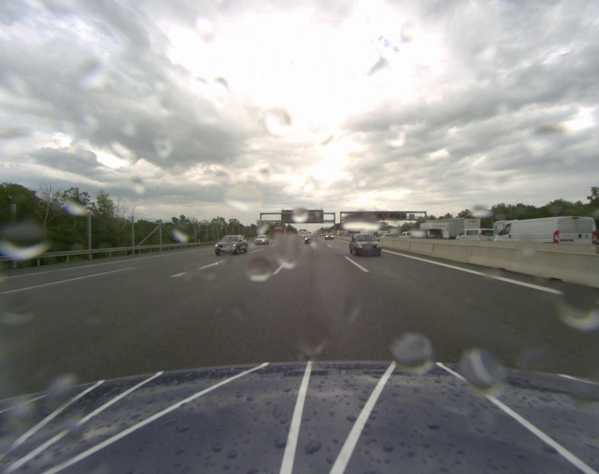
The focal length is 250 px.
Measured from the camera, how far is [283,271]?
433 inches

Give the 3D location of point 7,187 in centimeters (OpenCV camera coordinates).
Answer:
(-6257, -1052, 5691)

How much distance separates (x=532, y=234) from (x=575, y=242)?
1862 millimetres

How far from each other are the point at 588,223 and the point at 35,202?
8768 centimetres

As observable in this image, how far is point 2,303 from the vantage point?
720cm

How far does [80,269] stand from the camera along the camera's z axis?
48.5 ft

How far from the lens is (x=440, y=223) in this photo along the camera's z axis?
1356 inches

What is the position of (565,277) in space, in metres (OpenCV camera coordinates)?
(7.25, 1.09, 6.46)

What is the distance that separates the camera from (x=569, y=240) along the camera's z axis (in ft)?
39.4

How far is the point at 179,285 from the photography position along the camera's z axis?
883 centimetres

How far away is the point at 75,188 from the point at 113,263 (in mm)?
61456

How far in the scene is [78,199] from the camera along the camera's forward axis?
197ft

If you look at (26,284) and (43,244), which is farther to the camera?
(43,244)

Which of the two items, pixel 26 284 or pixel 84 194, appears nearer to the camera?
pixel 26 284

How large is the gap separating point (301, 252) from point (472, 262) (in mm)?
12647

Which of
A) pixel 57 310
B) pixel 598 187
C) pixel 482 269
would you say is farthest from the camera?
pixel 598 187

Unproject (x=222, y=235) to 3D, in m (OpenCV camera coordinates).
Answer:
(-18.51, -0.35, 61.58)

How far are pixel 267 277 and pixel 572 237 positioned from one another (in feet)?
49.6

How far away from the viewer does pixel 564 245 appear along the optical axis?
10686mm

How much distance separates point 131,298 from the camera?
7.10m

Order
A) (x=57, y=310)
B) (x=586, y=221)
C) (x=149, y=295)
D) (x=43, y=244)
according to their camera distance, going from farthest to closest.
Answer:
1. (x=43, y=244)
2. (x=586, y=221)
3. (x=149, y=295)
4. (x=57, y=310)

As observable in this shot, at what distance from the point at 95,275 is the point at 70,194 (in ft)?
223
